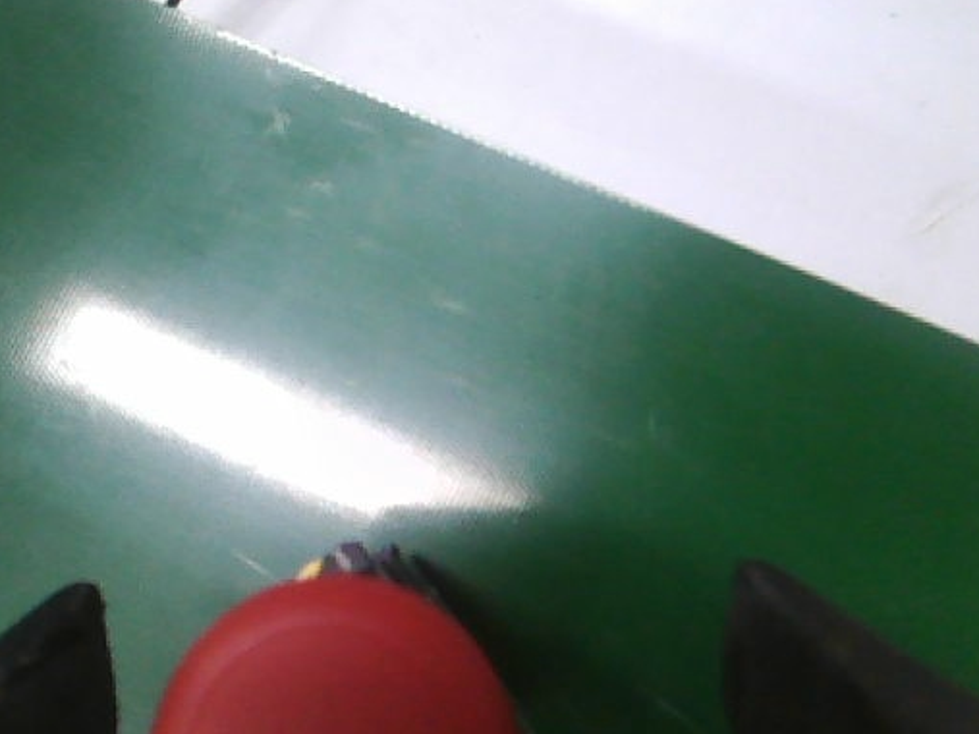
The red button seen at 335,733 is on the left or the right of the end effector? Looks like left.
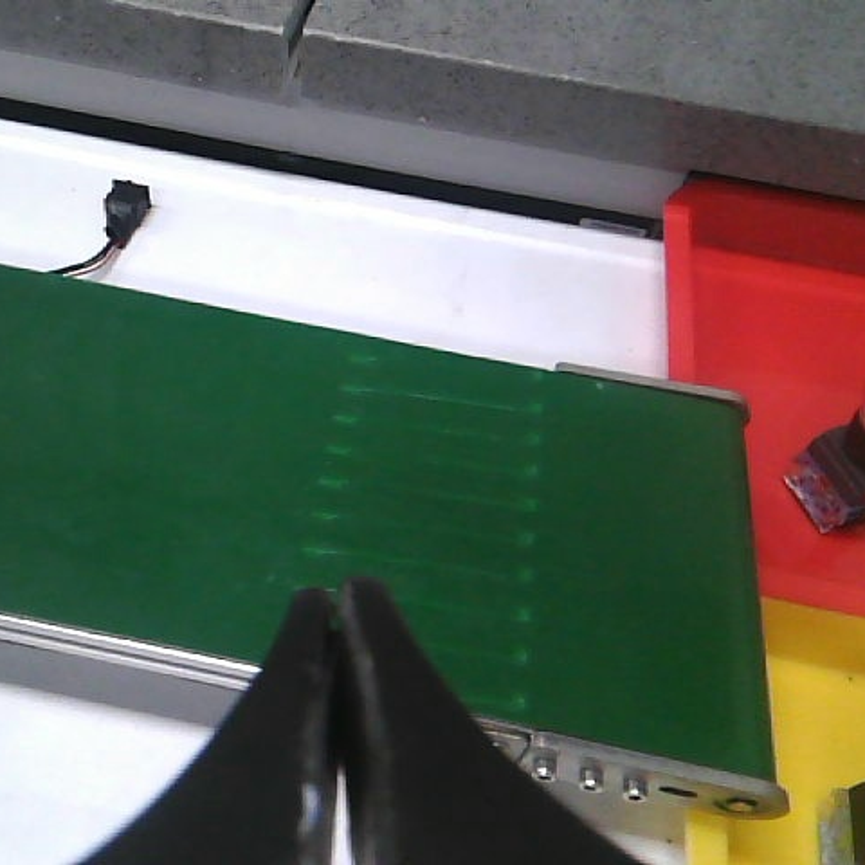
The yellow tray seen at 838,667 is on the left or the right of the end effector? Looks like right.
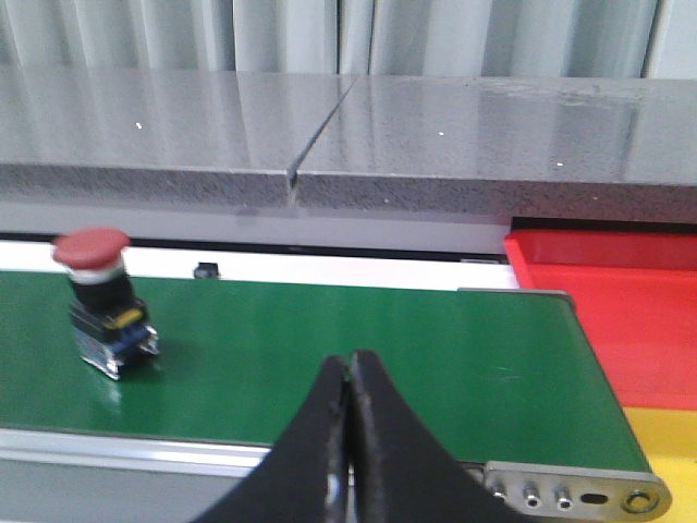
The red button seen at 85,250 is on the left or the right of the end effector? Looks like left.
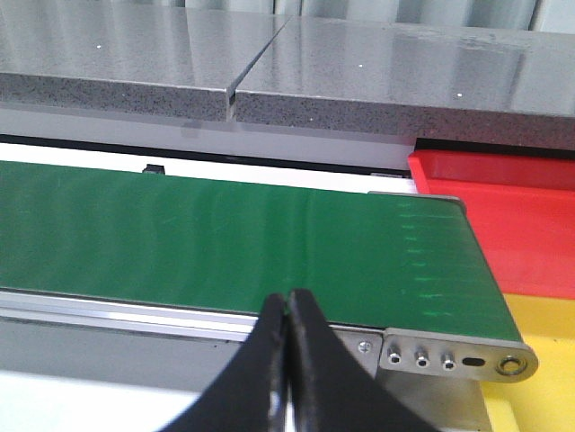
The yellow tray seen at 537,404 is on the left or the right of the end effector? Looks like right.
